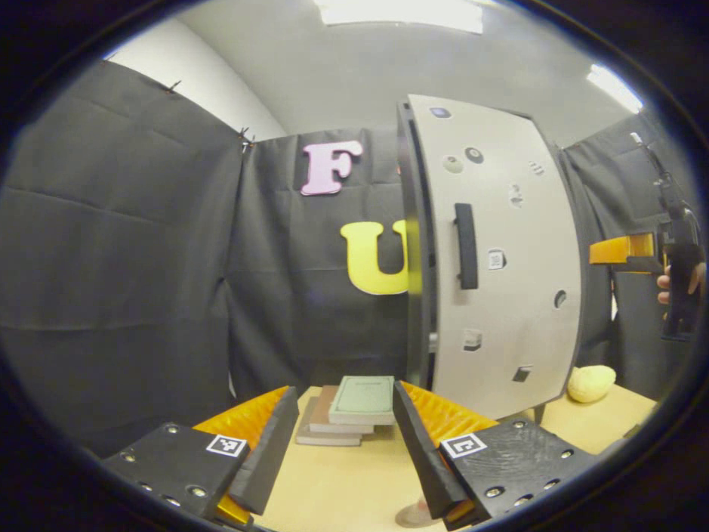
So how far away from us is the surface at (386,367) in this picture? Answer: Roughly 986 millimeters from the viewpoint.
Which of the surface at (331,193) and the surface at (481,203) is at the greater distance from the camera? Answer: The surface at (331,193), it's more distant.
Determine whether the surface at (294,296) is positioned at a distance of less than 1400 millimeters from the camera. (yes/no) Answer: yes
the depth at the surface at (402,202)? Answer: Around 1059 millimeters.
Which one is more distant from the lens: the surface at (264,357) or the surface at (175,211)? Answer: It's the surface at (264,357).
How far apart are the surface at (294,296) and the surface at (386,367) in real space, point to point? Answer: My estimate is 547 millimeters.
